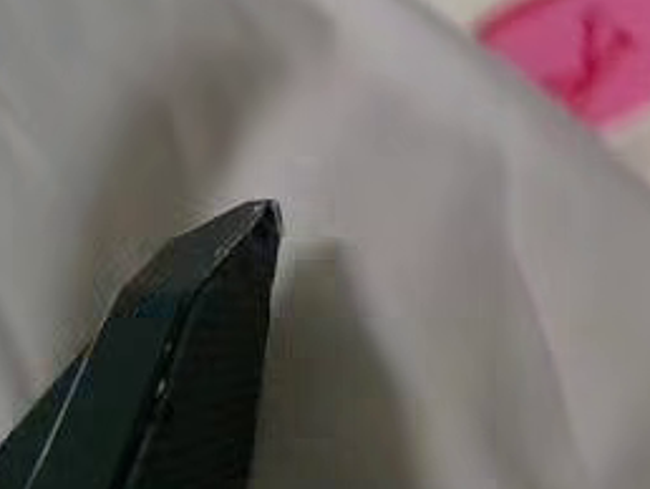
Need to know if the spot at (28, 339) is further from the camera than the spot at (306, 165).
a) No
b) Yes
a
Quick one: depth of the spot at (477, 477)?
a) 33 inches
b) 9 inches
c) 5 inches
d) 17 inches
c
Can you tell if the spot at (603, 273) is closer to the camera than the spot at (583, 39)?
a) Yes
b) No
a
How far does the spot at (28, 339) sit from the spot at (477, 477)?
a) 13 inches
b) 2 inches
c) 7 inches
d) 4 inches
b
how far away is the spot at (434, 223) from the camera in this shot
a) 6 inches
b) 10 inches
a
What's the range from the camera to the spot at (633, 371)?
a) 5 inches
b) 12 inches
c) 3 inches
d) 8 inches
a
